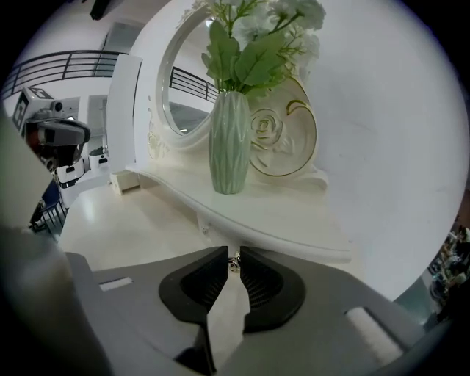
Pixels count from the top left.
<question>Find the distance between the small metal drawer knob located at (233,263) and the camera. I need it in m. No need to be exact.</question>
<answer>The small metal drawer knob located at (233,263) appears at a camera distance of 0.10 meters.</answer>
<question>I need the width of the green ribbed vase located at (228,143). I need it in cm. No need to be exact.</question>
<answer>The width of the green ribbed vase located at (228,143) is 5 centimeters.</answer>
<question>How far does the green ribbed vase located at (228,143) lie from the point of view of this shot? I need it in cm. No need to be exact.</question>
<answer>Looking through the camera, the green ribbed vase located at (228,143) is about 11 centimeters away.</answer>
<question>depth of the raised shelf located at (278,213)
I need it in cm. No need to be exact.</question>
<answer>The z-distance from the camera to the raised shelf located at (278,213) is 11 centimeters.</answer>
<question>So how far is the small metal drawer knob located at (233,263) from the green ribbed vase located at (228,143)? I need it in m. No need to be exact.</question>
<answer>A string stretched from the small metal drawer knob located at (233,263) to the green ribbed vase located at (228,143) would measure 0.12 meters.</answer>
